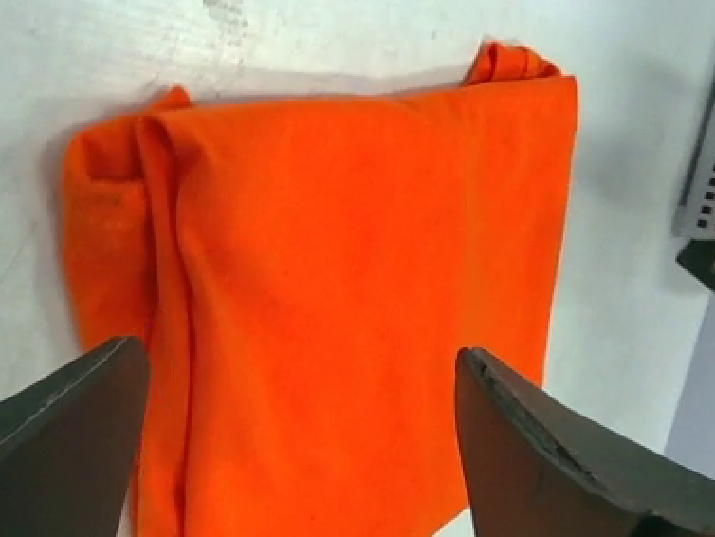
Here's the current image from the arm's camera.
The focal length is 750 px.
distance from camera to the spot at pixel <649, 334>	60.9cm
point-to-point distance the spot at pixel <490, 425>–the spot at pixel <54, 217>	13.7cm
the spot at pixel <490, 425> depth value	11.6cm
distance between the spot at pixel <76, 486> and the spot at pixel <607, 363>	49.7cm
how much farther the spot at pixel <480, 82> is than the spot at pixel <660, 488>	24.6cm
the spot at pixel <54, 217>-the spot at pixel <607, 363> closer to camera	The spot at pixel <54, 217>
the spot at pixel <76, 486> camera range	10.8cm
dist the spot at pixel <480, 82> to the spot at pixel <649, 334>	36.2cm
